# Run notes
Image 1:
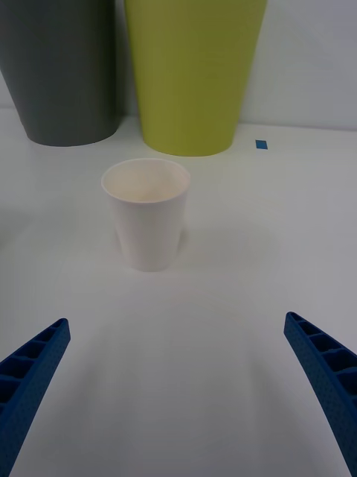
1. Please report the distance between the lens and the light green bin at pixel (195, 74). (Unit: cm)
37 cm
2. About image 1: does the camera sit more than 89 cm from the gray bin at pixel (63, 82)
nope
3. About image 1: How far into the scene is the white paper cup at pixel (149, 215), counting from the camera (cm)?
21 cm
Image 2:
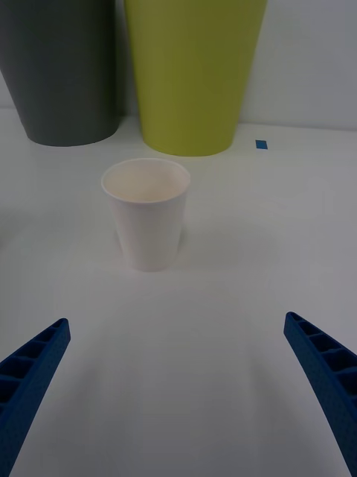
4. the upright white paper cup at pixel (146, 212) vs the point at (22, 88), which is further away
the point at (22, 88)
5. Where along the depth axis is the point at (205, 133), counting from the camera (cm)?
44 cm
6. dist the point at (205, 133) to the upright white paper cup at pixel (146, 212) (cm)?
27 cm
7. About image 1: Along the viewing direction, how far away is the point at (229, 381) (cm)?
19 cm
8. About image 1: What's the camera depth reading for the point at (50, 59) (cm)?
38 cm
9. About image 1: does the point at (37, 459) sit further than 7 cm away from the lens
yep
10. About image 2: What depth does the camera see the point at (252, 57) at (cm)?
40 cm
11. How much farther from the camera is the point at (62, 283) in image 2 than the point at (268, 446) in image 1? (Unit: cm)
9 cm
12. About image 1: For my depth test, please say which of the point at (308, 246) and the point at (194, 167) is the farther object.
the point at (194, 167)
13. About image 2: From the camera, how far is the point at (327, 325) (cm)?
23 cm
